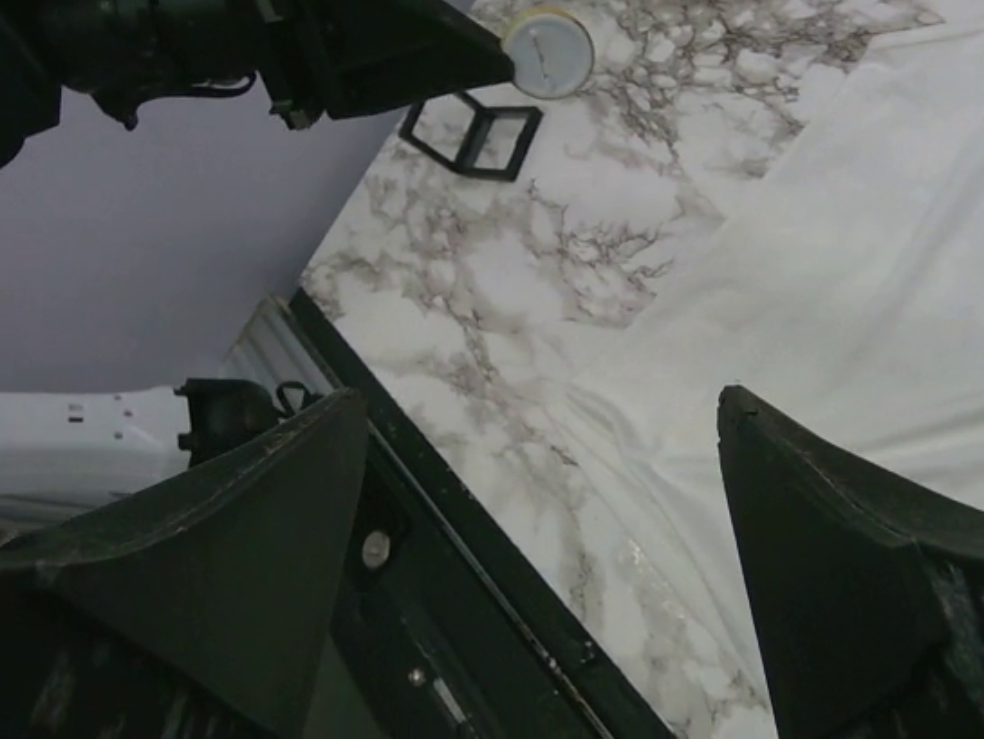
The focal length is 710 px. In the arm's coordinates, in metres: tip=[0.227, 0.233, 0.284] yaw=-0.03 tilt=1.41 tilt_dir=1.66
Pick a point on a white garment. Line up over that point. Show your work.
White garment: at (921, 288)
Spot straight below the gripper: (877, 562)
Error right in the image ≈ 0.052 m
Error up in the image ≈ 0.133 m
Image right, in the arm's axes = (cos(yaw), sin(yaw)) = (cos(-0.03), sin(-0.03)) = (1.000, -0.030)
Image up, in the arm's axes = (-sin(yaw), cos(yaw)) = (0.030, 1.000)
Move = error right × image right + error up × image up = 0.052 × (1.000, -0.030) + 0.133 × (0.030, 1.000) = (0.056, 0.131) m
Target = tip + move = (0.227, 0.233) + (0.056, 0.131) = (0.283, 0.364) m
Distance to move = √(0.056² + 0.131²) = 0.142 m
Lined up to begin with (within 0.02 m)? 0.142 ≥ 0.02, so no
